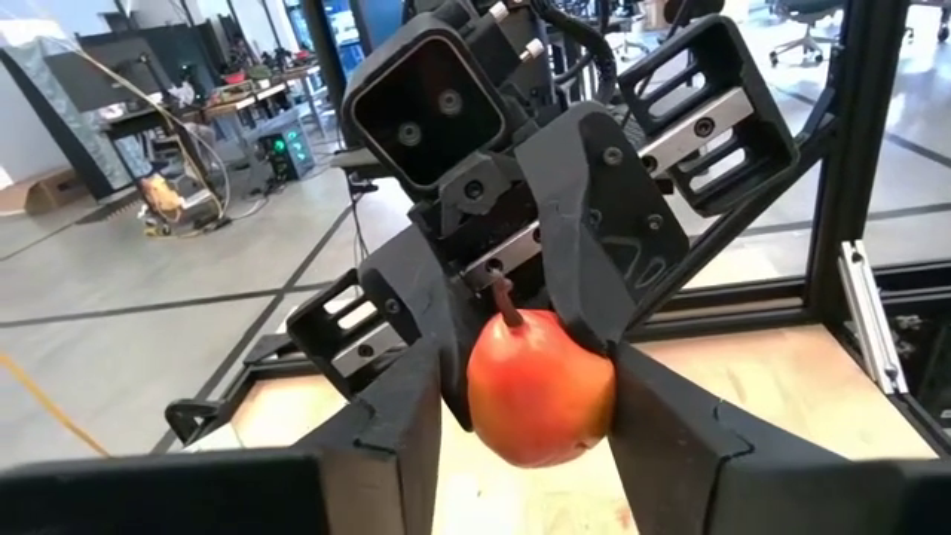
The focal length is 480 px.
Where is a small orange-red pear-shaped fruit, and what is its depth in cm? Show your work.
Position in the image: (540, 379)
Endpoints: (474, 346), (599, 437)
Apparent size = √((599 - 474)² + (437 - 346)²) = 155 px
Physical size ≈ 2.9 cm
Depth = focal length · physical size / apparent size = 480 · 2.9 / 155 = 9.0 cm
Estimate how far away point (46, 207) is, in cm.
542.7
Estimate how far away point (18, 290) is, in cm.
383.3
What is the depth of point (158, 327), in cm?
283.3
